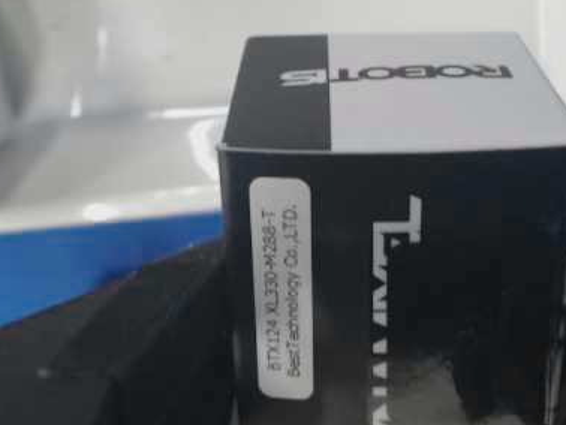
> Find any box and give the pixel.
(403, 270)
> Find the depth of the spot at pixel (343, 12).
33.2 cm
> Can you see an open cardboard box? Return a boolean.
false
